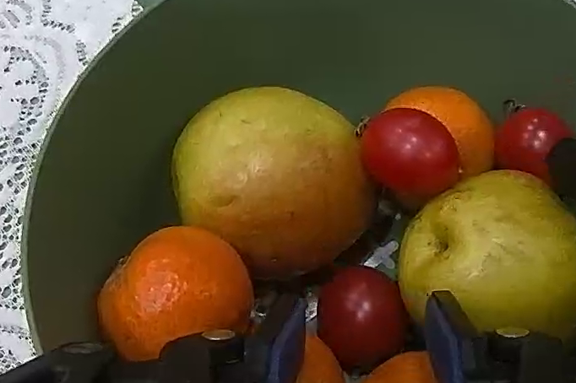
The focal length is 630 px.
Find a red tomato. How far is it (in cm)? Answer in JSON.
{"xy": [362, 315], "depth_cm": 18.6}
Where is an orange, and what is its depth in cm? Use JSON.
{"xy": [184, 281], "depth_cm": 15.5}
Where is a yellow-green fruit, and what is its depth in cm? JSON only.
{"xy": [498, 243], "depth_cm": 17.3}
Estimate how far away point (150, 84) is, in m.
0.182
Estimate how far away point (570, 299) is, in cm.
17.2
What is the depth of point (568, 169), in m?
0.172
